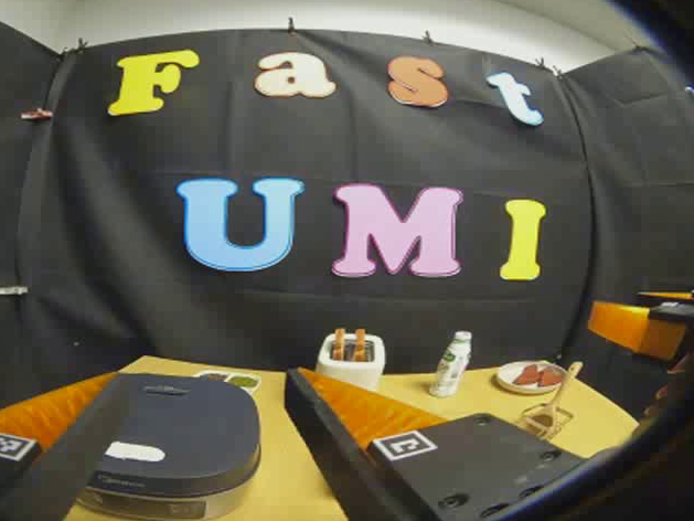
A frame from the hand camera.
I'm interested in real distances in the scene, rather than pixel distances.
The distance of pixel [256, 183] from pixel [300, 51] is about 52 cm.
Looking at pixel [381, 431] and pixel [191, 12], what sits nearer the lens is pixel [381, 431].
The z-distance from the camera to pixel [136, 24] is 86 cm.
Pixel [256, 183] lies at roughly 89 cm from the camera.
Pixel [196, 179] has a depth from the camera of 86 cm.
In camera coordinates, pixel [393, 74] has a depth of 96 cm.
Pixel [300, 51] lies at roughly 92 cm from the camera.
